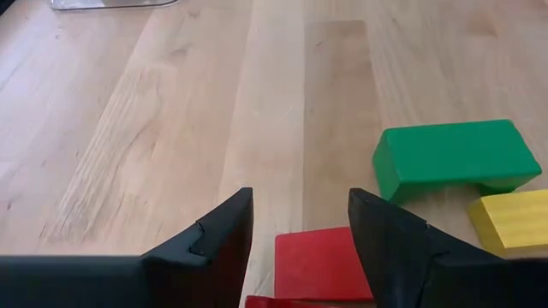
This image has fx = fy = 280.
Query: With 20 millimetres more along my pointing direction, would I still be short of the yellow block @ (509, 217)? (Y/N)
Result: N
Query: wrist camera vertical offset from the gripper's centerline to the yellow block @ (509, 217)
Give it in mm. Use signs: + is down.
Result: 12
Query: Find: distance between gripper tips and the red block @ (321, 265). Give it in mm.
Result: 32
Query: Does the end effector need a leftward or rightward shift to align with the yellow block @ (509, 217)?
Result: right
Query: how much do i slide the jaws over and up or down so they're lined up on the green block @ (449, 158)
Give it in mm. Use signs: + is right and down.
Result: (68, -12)
